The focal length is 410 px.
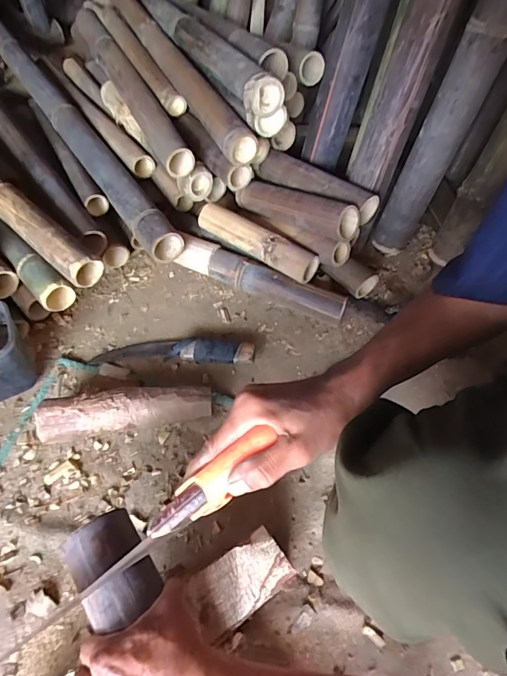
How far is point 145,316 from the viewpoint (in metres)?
0.760

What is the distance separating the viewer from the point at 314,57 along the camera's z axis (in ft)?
2.214

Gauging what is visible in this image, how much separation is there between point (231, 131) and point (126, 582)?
1.962 ft

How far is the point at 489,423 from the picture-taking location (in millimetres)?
223

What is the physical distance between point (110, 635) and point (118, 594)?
0.034 metres

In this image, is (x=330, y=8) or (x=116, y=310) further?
(x=330, y=8)

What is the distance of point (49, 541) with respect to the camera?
548 millimetres

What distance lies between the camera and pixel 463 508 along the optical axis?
0.592ft

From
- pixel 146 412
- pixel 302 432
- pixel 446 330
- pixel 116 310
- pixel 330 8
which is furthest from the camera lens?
pixel 330 8

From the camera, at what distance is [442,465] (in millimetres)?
195

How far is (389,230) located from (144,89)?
21.06 inches

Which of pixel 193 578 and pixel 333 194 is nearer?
pixel 193 578

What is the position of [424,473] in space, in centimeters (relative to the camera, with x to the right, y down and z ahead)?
(8.1, 6.4, 19.5)

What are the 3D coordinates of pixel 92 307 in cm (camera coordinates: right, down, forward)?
(-30.4, -5.7, 77.5)

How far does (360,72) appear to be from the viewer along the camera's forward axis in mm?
676

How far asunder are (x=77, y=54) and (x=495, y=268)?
4.786 feet

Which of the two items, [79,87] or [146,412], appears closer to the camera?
[146,412]

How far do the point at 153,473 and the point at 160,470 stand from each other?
1.1 centimetres

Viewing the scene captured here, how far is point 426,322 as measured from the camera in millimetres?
372

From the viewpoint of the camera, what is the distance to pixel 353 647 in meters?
0.488

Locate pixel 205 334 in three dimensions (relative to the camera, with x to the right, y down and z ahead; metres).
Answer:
(-0.086, -0.007, 0.740)

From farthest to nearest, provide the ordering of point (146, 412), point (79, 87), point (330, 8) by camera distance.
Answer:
point (79, 87)
point (330, 8)
point (146, 412)

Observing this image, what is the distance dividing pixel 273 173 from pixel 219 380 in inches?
15.64
